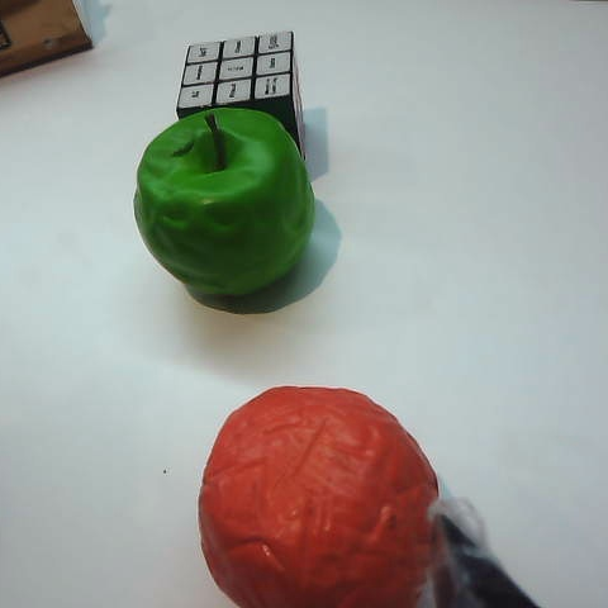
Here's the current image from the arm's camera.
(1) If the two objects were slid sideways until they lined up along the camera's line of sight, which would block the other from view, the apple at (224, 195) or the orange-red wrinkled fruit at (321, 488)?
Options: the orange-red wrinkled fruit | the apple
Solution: the orange-red wrinkled fruit
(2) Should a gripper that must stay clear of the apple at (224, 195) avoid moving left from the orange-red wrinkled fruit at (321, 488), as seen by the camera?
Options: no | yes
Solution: yes
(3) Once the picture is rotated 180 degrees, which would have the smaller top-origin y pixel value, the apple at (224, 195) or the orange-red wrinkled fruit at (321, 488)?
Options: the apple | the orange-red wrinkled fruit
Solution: the orange-red wrinkled fruit
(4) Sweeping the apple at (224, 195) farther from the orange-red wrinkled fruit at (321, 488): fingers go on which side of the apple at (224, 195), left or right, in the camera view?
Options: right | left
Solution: right
